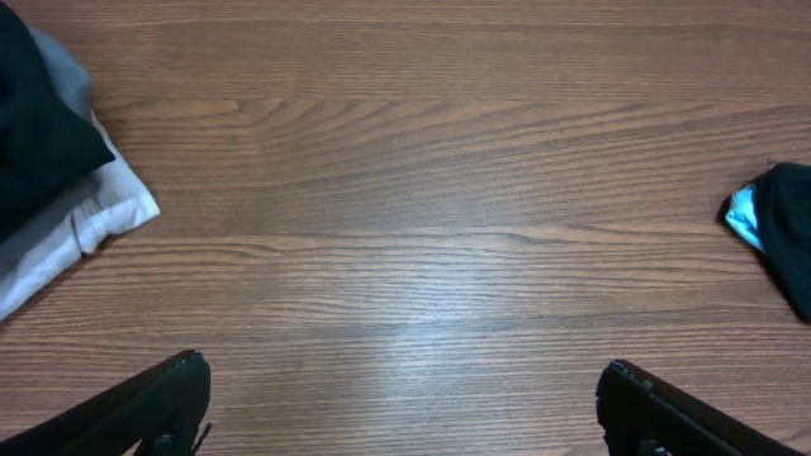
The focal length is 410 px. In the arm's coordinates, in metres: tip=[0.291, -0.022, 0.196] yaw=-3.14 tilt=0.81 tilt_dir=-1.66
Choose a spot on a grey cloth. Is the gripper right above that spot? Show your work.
Grey cloth: at (69, 74)
Going straight down, the gripper lands at: (376, 377)
Offset right in the picture ≈ -0.210 m
Offset up in the picture ≈ 0.183 m
Picture right, in the arm's axes = (cos(yaw), sin(yaw)) = (cos(-3.14), sin(-3.14)) = (-1.000, -0.002)
Picture up, in the arm's axes = (-sin(yaw), cos(yaw)) = (0.002, -1.000)
Move = offset right × picture right + offset up × picture up = -0.210 × (-1.000, -0.002) + 0.183 × (0.002, -1.000) = (0.210, -0.183) m
Target = tip + move = (0.291, -0.022) + (0.210, -0.183) = (0.501, -0.205) m
Distance to move = √(0.210² + (-0.183)²) = 0.279 m
Lined up (within 0.02 m)? 0.279 ≥ 0.02, so no
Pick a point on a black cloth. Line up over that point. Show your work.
Black cloth: at (783, 184)
Going straight down, the gripper lands at: (376, 377)
Offset right in the picture ≈ 0.327 m
Offset up in the picture ≈ 0.151 m
Picture right, in the arm's axes = (cos(yaw), sin(yaw)) = (cos(-3.14), sin(-3.14)) = (-1.000, -0.002)
Picture up, in the arm's axes = (-sin(yaw), cos(yaw)) = (0.002, -1.000)
Move = offset right × picture right + offset up × picture up = 0.327 × (-1.000, -0.002) + 0.151 × (0.002, -1.000) = (-0.327, -0.152) m
Target = tip + move = (0.291, -0.022) + (-0.327, -0.152) = (-0.036, -0.174) m
Distance to move = √((-0.327)² + (-0.152)²) = 0.361 m
Already lined up (within 0.02 m)? 0.361 ≥ 0.02, so no
